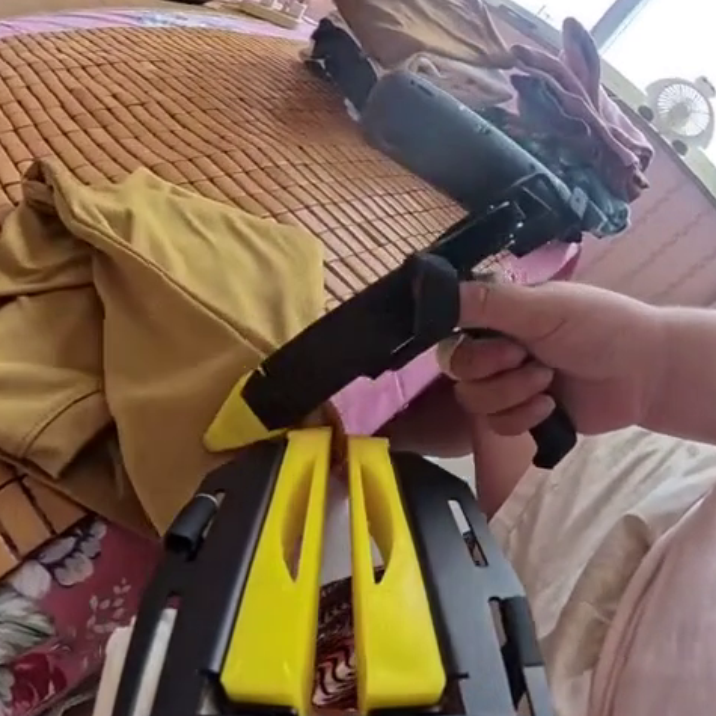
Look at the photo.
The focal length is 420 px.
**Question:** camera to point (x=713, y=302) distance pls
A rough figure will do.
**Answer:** around 113 centimeters

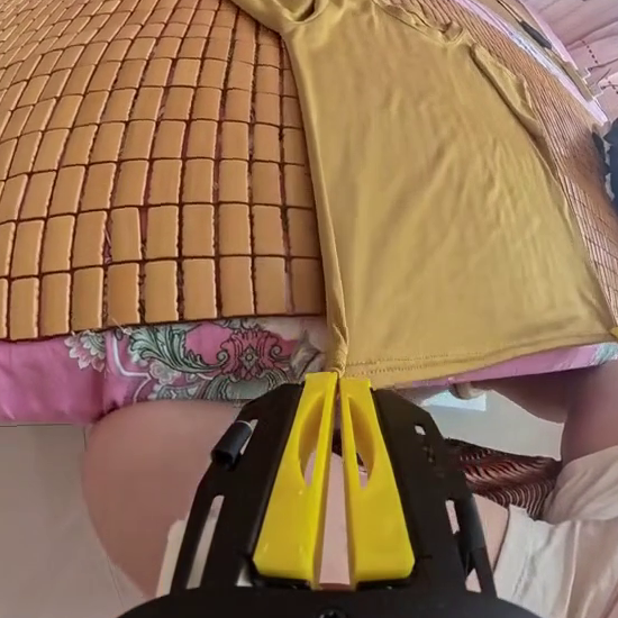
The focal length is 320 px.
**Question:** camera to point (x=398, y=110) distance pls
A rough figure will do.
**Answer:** around 29 centimeters

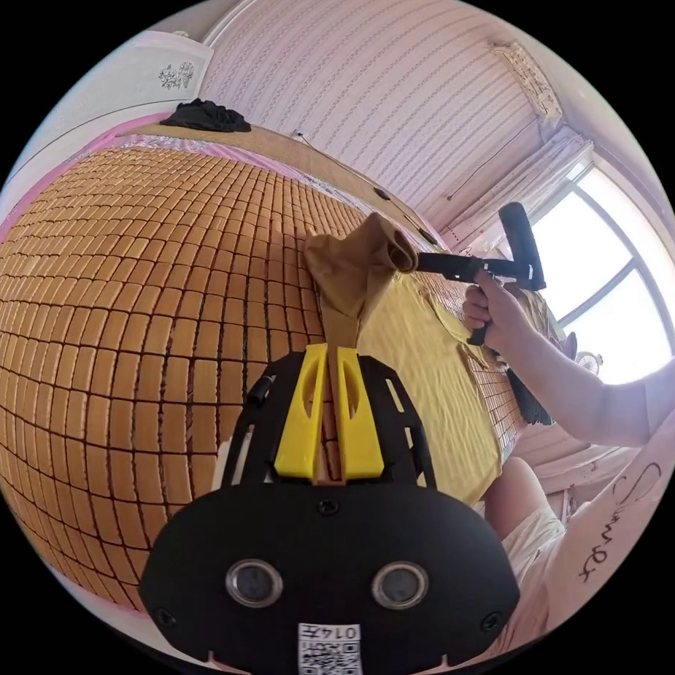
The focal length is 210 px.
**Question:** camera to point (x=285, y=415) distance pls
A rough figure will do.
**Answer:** around 8 centimeters

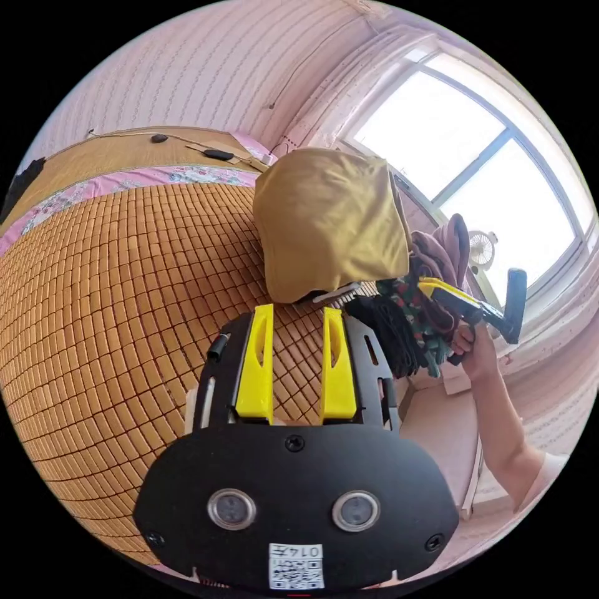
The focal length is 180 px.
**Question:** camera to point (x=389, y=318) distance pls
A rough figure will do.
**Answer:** around 37 centimeters

